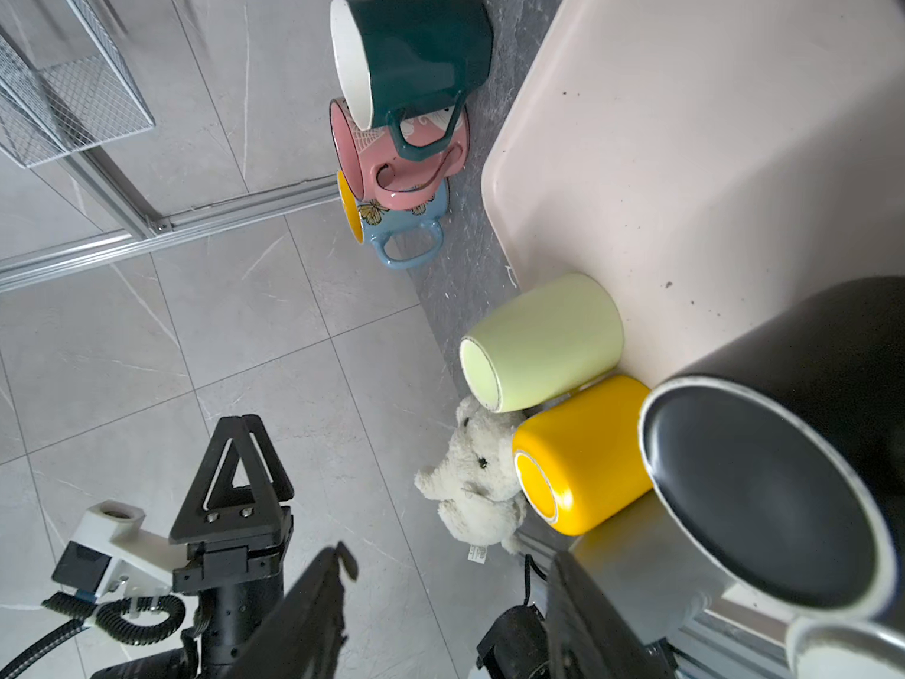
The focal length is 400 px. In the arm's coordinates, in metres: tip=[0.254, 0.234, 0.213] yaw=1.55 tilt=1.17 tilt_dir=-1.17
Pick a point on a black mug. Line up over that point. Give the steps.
Black mug: pixel (818, 441)
Where the gripper would land: (733, 402)
Error right in the picture ≈ 0.019 m
Error up in the picture ≈ 0.009 m, after correcting for the viewing angle (in raw pixels, the point is below the landing spot)
Picture right, in the arm's axes = (cos(yaw), sin(yaw)) = (cos(1.55), sin(1.55)) = (0.021, 1.000)
Picture up, in the arm's axes = (-sin(yaw), cos(yaw)) = (-1.000, 0.021)
Move = error right × picture right + error up × picture up = 0.019 × (0.021, 1.000) + 0.009 × (-1.000, 0.021) = (-0.009, 0.019) m
Goal = tip + move = (0.254, 0.234) + (-0.009, 0.019) = (0.245, 0.253) m
Length of the move = √((-0.009)² + 0.019²) = 0.021 m
Lined up before the move (within 0.02 m)? 0.021 ≥ 0.02, so no
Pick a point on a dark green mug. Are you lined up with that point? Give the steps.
Dark green mug: pixel (412, 35)
Where the gripper would land: (733, 402)
Error right in the picture ≈ -0.292 m
Error up in the picture ≈ 0.023 m
Picture right, in the arm's axes = (cos(yaw), sin(yaw)) = (cos(1.55), sin(1.55)) = (0.021, 1.000)
Picture up, in the arm's axes = (-sin(yaw), cos(yaw)) = (-1.000, 0.021)
Move = error right × picture right + error up × picture up = -0.292 × (0.021, 1.000) + 0.023 × (-1.000, 0.021) = (-0.029, -0.292) m
Goal = tip + move = (0.254, 0.234) + (-0.029, -0.292) = (0.225, -0.058) m
Length of the move = √((-0.029)² + (-0.292)²) = 0.293 m
Lined up (within 0.02 m)? 0.293 ≥ 0.02, so no
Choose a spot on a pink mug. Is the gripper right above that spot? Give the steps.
Pink mug: pixel (384, 178)
Where the gripper would land: (733, 402)
Error right in the picture ≈ -0.313 m
Error up in the picture ≈ -0.083 m, after correcting for the viewing angle (in raw pixels, the point is above the landing spot)
Picture right, in the arm's axes = (cos(yaw), sin(yaw)) = (cos(1.55), sin(1.55)) = (0.021, 1.000)
Picture up, in the arm's axes = (-sin(yaw), cos(yaw)) = (-1.000, 0.021)
Move = error right × picture right + error up × picture up = -0.313 × (0.021, 1.000) + (-0.083) × (-1.000, 0.021) = (0.076, -0.315) m
Goal = tip + move = (0.254, 0.234) + (0.076, -0.315) = (0.330, -0.081) m
Length of the move = √(0.076² + (-0.315)²) = 0.324 m
Lined up (within 0.02 m)? 0.324 ≥ 0.02, so no
